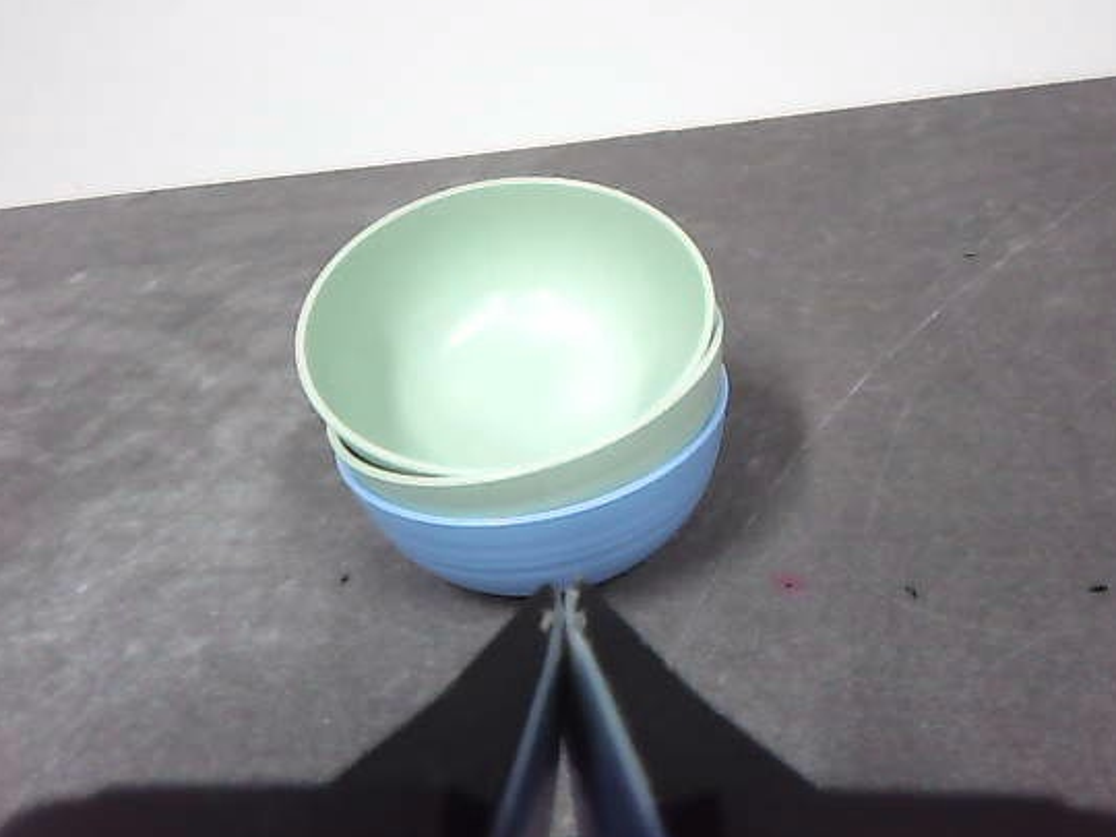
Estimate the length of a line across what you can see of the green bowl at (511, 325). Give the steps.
Actual span ≈ 13.1 cm
Opposite edges: (298, 326), (711, 326)
Span in the image = 711 - 298 = 413 px
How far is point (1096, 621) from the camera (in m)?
0.270
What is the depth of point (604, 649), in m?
0.107
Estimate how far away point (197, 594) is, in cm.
35.0
